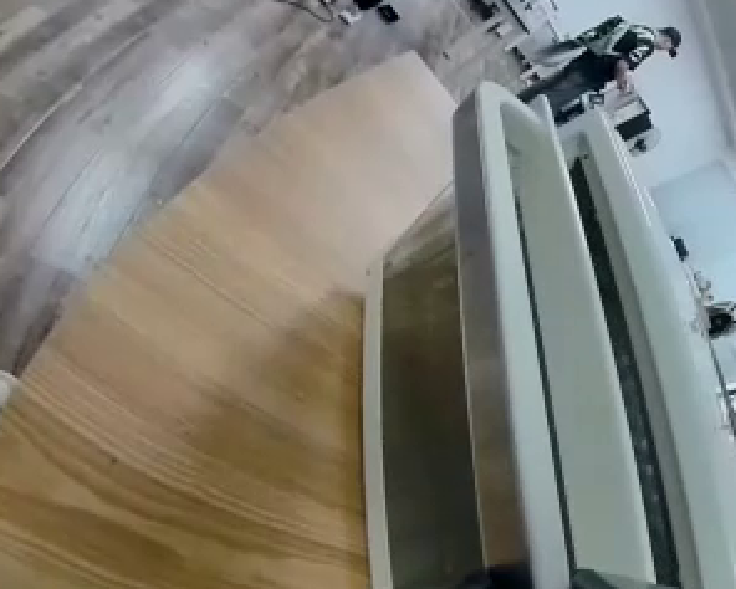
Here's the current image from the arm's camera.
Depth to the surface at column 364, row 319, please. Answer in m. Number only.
0.389
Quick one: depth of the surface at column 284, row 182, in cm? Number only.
40.6
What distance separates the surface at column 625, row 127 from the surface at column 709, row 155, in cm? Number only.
308.3
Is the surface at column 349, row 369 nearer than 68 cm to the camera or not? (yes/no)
yes
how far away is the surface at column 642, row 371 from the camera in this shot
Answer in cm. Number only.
13.2
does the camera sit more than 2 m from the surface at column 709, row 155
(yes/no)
yes
